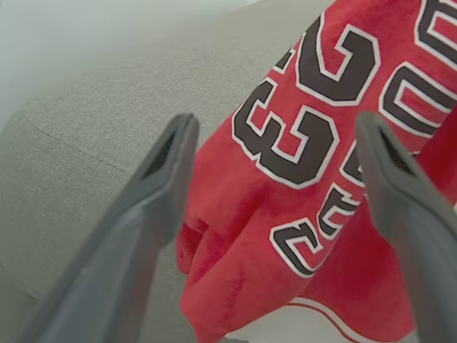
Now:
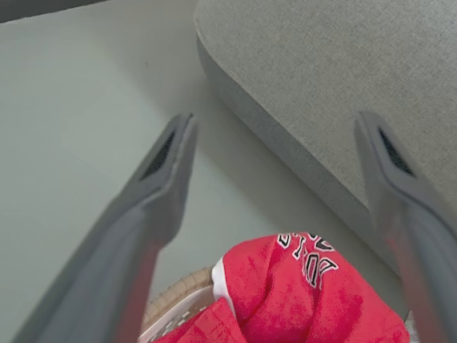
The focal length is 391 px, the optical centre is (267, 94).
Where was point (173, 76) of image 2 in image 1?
[1, 294]
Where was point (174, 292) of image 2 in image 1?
out of view
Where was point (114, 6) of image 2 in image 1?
out of view
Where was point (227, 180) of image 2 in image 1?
out of view
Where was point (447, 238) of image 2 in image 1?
on the gripper
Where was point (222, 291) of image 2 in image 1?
out of view
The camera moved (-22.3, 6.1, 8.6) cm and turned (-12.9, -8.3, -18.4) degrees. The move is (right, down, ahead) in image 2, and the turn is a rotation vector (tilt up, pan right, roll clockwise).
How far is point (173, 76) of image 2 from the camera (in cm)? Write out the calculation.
In image 1: (1, 294)
Lens distortion: too large to triangulate
Depth by eye ≈ 56.6 cm
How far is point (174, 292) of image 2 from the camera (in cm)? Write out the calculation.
In image 1: out of view, so can't triangulate
Depth by eye ≈ 24.0 cm
